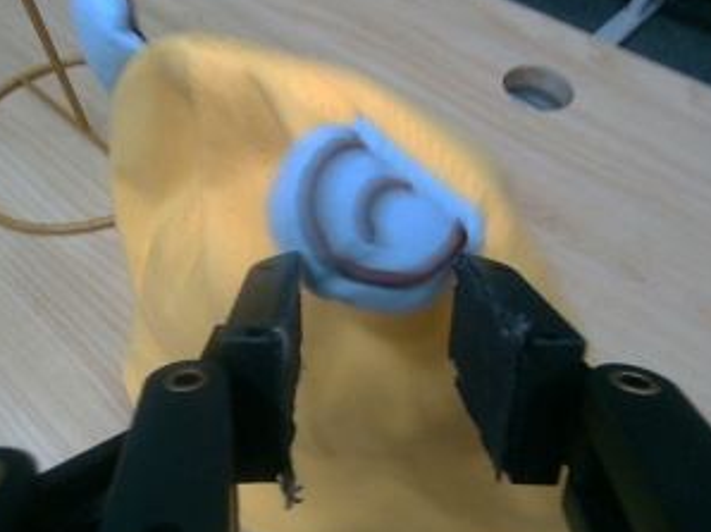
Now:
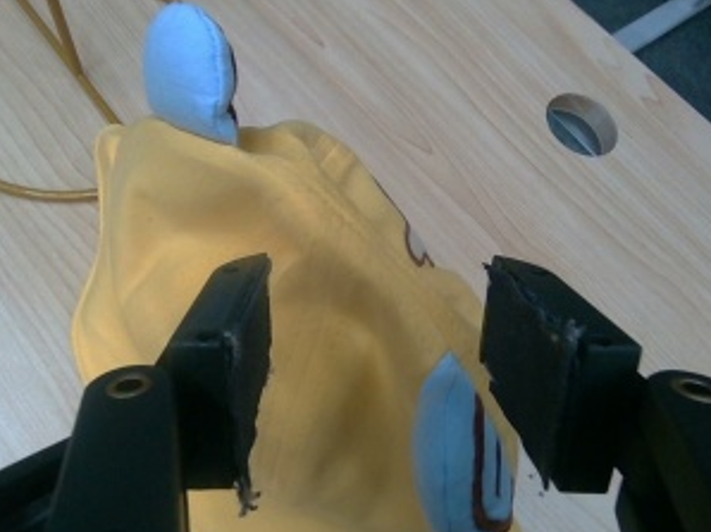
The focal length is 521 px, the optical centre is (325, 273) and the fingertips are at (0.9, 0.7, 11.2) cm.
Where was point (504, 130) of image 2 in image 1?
[467, 105]
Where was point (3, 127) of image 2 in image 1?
[29, 184]
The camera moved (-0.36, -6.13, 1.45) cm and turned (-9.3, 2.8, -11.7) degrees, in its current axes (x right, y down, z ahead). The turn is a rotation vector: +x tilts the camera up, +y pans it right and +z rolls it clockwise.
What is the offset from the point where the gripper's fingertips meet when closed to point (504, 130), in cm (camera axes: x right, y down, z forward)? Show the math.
In image 1: (467, 105)
Lens distortion: small
With the camera's turn undone = (467, 105) rotated by (9.3, -2.8, 11.7) degrees = (490, 42)
Disparity in y = 42 − 130 = -88 px
Pixels from centre = 42 − 273 = -231 px
Depth = (focal length × move down − pixels from centre × move ahead) / disparity = (521 × (-6.13) − (-231) × 1.45) / (-88) = (-3193.73 − (-334.95)) / (-88) = -2858.78 / (-88) = 32.5 cm
Right of the camera = (x − centre x) × depth / focal length = (504 − 325) × 32.5 / 521 = 11.2 cm
Down from the camera = (y − centre y) × depth / focal length = (130 − 273) × 32.5 / 521 = -8.9 cm
From the fingertips = (right, down, depth) − fingertips = (11.2, -8.9, 32.5) − (0.9, 0.7, 11.2) = (10.3, -9.6, 21.3) cm
Would the fingertips close on that exact spot? no
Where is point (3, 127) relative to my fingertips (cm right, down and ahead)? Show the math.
In image 1: (29, 184)
Lens distortion: small
With the camera's turn undone = (29, 184) rotated by (9.3, -2.8, 11.7) degrees = (13, 23)
Disparity in y = 23 − 127 = -104 px
Pixels from centre = 23 − 273 = -250 px
Depth = (focal length × move down − pixels from centre × move ahead) / disparity = (521 × (-6.13) − (-250) × 1.45) / (-104) = (-3193.73 − (-362.5)) / (-104) = -2831.23 / (-104) = 27.2 cm
Right of the camera ≈ -17.0 cm
Down from the camera ≈ -7.7 cm
From the fingertips = (right, down, depth) − fingertips = (-17.0, -7.7, 27.2) − (0.9, 0.7, 11.2) = (-17.9, -8.4, 16.0) cm
Would the fingertips close on that exact spot? no
